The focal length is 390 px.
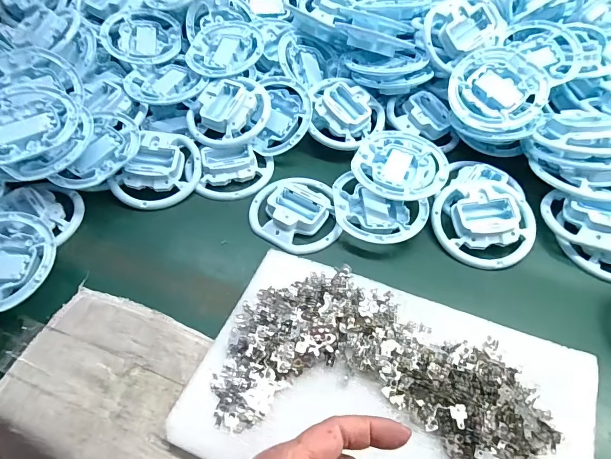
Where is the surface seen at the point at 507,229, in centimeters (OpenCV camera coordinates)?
(20.8, 0.0, 39.8)

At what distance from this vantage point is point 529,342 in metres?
0.338

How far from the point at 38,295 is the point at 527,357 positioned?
0.439 metres

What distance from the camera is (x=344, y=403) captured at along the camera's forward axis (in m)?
0.307

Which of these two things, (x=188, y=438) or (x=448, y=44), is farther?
(x=448, y=44)

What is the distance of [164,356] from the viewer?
13.08 inches

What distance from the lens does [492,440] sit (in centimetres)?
28.1

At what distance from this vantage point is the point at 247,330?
13.08 inches

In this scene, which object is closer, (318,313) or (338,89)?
(318,313)

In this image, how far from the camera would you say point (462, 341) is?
33.7cm

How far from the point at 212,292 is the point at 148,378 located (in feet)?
0.294

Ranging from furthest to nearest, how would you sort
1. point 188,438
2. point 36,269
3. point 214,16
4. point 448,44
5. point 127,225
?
point 214,16, point 448,44, point 127,225, point 36,269, point 188,438

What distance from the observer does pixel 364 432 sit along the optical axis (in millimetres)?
236

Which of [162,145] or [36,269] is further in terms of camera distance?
[162,145]

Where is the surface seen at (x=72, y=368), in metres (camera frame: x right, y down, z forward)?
(-0.191, 0.114, 0.323)

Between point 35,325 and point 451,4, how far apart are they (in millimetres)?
575

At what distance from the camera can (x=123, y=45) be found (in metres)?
0.546

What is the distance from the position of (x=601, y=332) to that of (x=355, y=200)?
0.881 feet

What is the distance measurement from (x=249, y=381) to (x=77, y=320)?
0.173 m

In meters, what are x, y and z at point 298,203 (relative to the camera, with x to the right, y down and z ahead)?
(-0.008, -0.028, 0.427)

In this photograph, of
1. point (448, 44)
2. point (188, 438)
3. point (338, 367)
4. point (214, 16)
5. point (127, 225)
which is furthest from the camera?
point (214, 16)

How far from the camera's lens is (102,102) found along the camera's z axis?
18.86 inches

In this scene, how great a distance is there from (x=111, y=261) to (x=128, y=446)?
7.04 inches
